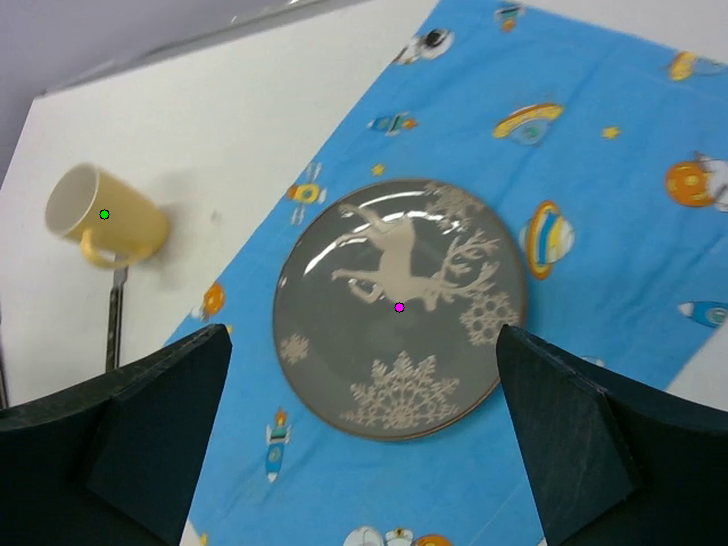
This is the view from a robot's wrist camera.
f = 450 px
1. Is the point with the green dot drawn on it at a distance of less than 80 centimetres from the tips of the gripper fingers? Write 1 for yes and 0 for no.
1
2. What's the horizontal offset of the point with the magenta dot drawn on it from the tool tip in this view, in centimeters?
Measured sideways from the fingers, the position of the point with the magenta dot drawn on it is 3.0 centimetres right.
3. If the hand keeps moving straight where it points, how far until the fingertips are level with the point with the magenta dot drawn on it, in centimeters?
The forward distance from the fingertips along the gripper's pointing direction to the point with the magenta dot drawn on it is 13.5 centimetres.
